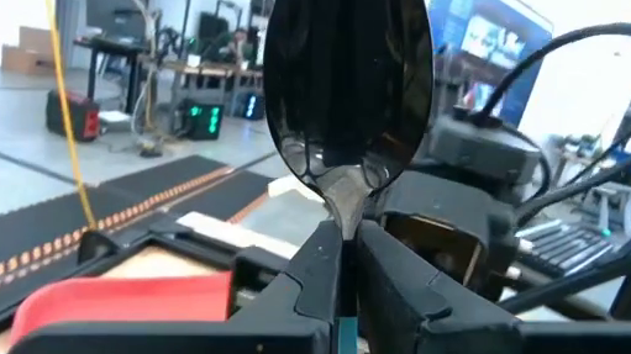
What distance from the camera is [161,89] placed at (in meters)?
4.664

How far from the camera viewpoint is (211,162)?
414.4 cm

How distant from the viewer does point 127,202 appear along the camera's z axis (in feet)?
9.004

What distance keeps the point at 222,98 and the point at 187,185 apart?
8.054ft

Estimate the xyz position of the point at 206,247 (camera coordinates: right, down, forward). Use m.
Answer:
(-0.195, 0.126, 0.712)

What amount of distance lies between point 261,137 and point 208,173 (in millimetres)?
1996

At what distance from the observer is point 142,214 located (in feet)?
8.646

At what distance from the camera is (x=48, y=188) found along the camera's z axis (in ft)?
8.815

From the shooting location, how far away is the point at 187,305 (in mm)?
563

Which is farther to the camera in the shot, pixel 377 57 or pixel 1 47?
pixel 1 47

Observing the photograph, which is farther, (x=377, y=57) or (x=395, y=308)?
(x=377, y=57)

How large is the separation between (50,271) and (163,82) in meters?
3.252

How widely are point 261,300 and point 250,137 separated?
557.6 centimetres

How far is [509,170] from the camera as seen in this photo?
0.742 feet

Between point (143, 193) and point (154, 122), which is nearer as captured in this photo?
point (143, 193)

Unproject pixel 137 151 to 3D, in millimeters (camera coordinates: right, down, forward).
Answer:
(-1744, -254, 3875)

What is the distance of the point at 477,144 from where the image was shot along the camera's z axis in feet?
0.734

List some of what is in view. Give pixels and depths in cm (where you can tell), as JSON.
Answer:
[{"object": "spoon", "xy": [341, 62], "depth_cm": 9.2}, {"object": "blue handle", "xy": [341, 333]}]
